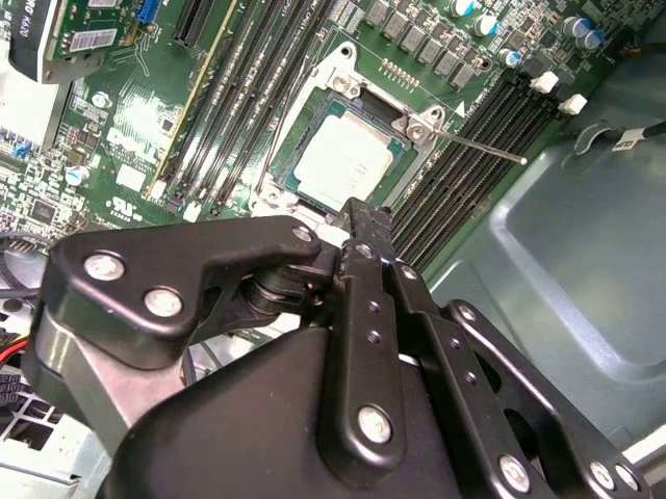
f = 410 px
**Question:** is the camera less than 33 centimetres away from the spot at pixel <56, 215>
**Answer:** Yes.

**Question:** Please tell me whether the spot at pixel <159, 422> or the spot at pixel <160, 205> is farther from the camera.
**Answer:** The spot at pixel <160, 205>.

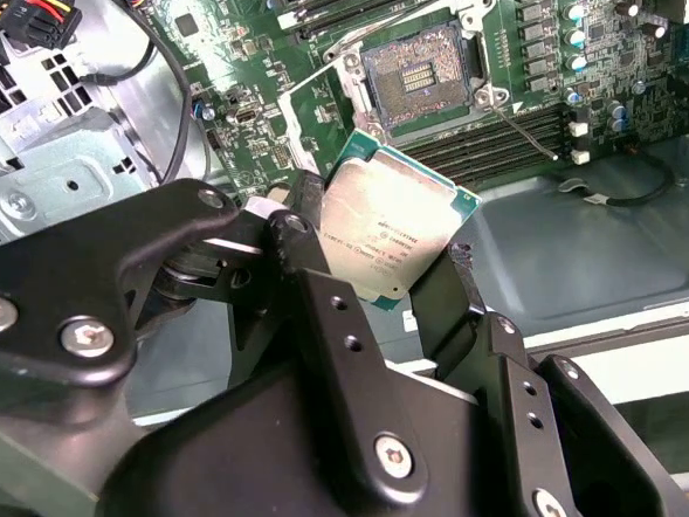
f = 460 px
**Question:** is the camera less than 10 centimetres away from the spot at pixel <8, 276>
**Answer:** Yes.

**Question:** Please tell me whether the spot at pixel <76, 318> or the spot at pixel <115, 46> is farther from the camera.
**Answer:** The spot at pixel <115, 46>.

